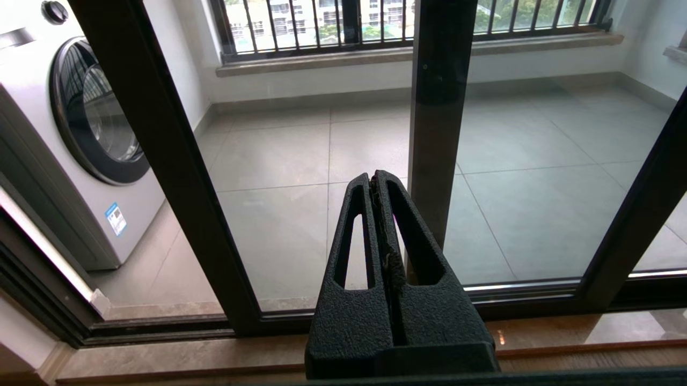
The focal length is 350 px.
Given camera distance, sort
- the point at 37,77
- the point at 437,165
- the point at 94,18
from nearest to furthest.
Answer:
1. the point at 94,18
2. the point at 437,165
3. the point at 37,77

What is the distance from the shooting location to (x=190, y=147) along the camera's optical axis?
1.895 feet

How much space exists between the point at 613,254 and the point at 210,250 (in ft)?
2.836

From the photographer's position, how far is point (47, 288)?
33.10 inches

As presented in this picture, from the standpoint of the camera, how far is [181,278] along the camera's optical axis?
3.626ft

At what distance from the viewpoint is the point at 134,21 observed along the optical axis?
45.1 cm

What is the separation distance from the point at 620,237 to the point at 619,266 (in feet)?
0.317

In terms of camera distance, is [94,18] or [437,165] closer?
[94,18]

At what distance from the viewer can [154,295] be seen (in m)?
1.089

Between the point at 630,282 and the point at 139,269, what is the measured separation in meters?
1.439

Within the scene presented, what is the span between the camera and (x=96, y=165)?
3.335 ft

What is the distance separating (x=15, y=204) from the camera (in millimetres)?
780

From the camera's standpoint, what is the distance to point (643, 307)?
0.854 metres

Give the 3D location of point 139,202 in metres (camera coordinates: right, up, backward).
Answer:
(-0.734, -0.026, -1.224)

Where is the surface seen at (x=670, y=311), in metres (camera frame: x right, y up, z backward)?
(0.810, -0.288, -0.847)

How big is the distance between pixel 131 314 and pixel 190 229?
1.806ft

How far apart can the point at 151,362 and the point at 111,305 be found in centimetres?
28.3

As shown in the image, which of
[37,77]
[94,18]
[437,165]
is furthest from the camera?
[37,77]

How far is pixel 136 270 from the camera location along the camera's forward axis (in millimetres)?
1160

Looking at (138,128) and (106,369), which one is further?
(106,369)

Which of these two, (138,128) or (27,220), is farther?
(27,220)

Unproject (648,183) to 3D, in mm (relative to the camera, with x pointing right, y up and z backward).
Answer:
(559, 23, -625)

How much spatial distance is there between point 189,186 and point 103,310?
0.689 meters
